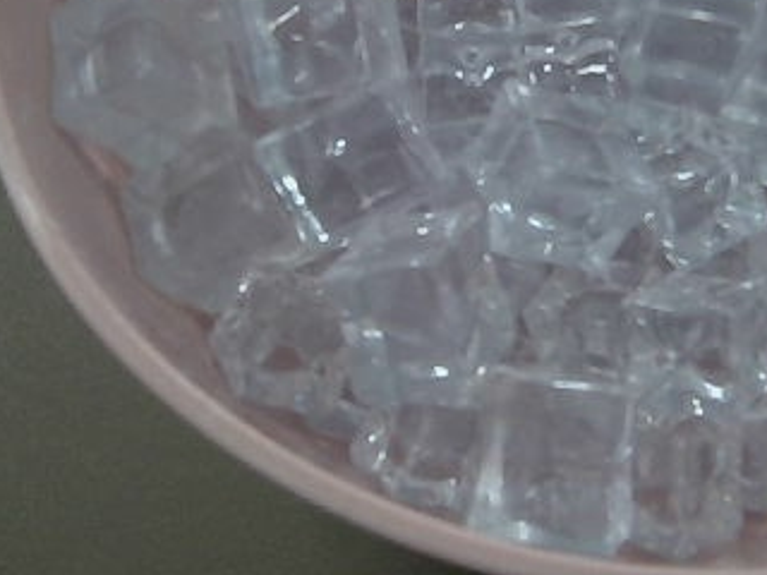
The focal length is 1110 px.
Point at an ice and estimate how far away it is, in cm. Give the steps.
Pixel: (550, 485)
Opposite edges: (479, 452), (629, 472)
Span in pixels = √((629 − 479)² + (472 − 452)²) = 151 px
Physical span ≈ 2.2 cm
Depth = focal length × physical span / span in pixels = 1110 × 2.2 / 151 = 16.2 cm
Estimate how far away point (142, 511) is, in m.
0.22
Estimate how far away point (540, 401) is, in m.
0.17
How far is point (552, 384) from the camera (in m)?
0.17
